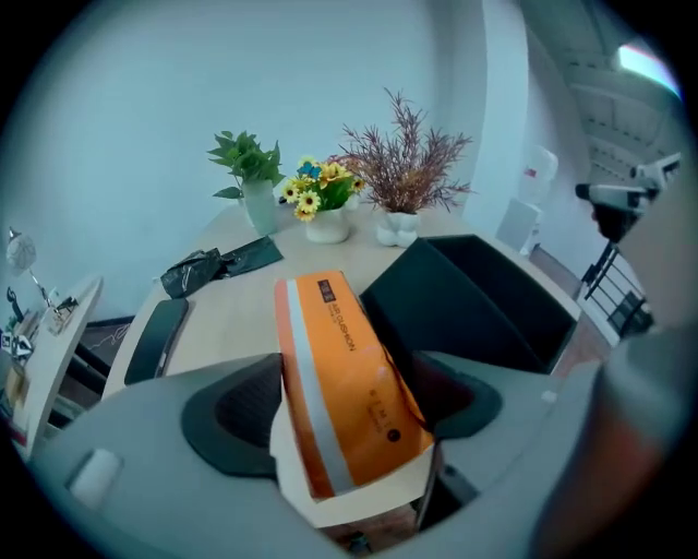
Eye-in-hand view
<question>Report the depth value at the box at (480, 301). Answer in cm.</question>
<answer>It's roughly 12.8 cm from the lens.</answer>
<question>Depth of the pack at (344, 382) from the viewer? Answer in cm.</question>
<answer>About 7.7 cm.</answer>
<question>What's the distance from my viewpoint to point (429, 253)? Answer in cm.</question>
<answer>Approximately 18.9 cm.</answer>
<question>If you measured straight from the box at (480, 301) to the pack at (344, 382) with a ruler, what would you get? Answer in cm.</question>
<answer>About 13.8 cm apart.</answer>
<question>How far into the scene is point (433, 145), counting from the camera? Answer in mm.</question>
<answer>The depth is 239 mm.</answer>
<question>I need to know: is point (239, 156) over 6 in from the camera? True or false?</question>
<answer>True</answer>
